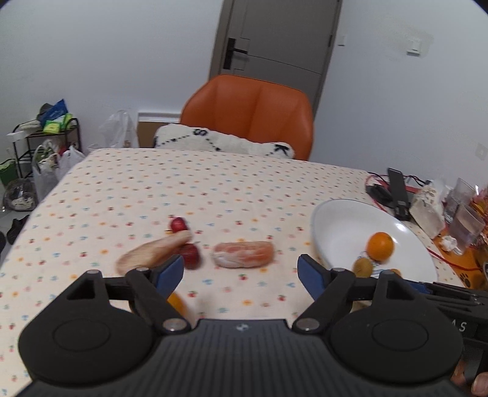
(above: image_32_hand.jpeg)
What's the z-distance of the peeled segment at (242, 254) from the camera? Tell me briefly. About 22.7 centimeters from the camera.
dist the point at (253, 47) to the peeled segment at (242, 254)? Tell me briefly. Best guess: 159.1 centimeters.
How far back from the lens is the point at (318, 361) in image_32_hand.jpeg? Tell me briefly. Approximately 4.3 centimeters.
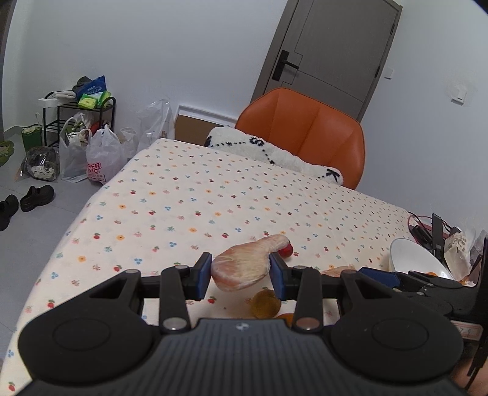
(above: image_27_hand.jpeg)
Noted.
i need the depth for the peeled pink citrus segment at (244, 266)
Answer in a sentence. It's roughly 14.3 centimeters from the lens.
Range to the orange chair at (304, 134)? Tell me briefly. Depth: 79.1 centimeters.
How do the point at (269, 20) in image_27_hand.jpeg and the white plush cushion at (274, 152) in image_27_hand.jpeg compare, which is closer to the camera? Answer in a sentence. That would be the white plush cushion at (274, 152) in image_27_hand.jpeg.
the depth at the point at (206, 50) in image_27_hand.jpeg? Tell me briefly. Approximately 127.6 centimeters.
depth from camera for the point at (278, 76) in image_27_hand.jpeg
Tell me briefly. Somewhere near 139.7 centimeters.
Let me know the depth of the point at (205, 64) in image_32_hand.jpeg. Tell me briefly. Somewhere near 134.9 centimeters.
